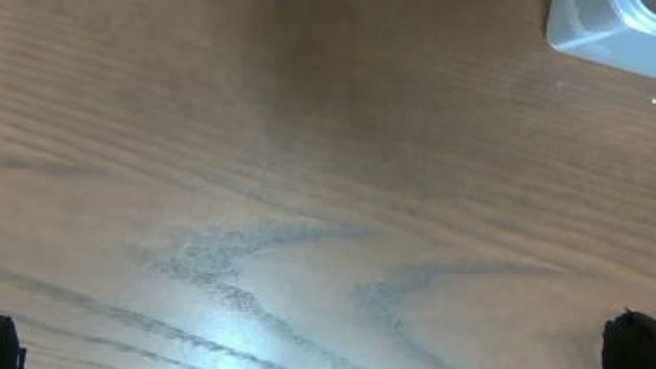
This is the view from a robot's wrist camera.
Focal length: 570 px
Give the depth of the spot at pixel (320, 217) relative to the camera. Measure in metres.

It's roughly 0.301 m from the lens.

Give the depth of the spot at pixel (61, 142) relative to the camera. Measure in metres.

It's roughly 0.295 m from the lens.

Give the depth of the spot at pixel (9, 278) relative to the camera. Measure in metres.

It's roughly 0.298 m from the lens.

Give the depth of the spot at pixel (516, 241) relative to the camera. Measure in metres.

It's roughly 0.304 m from the lens.

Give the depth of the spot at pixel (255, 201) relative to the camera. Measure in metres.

It's roughly 0.299 m from the lens.

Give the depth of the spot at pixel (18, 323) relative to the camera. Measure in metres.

It's roughly 0.298 m from the lens.

